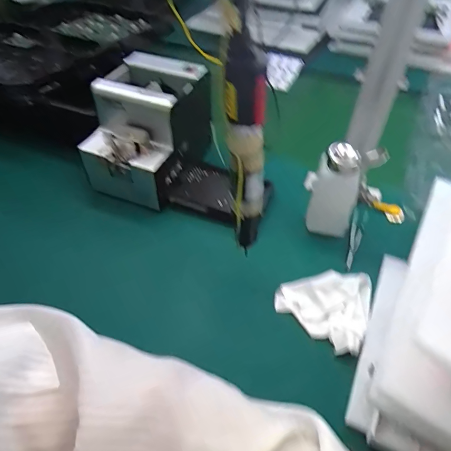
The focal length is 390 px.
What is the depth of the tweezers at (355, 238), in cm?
52.9
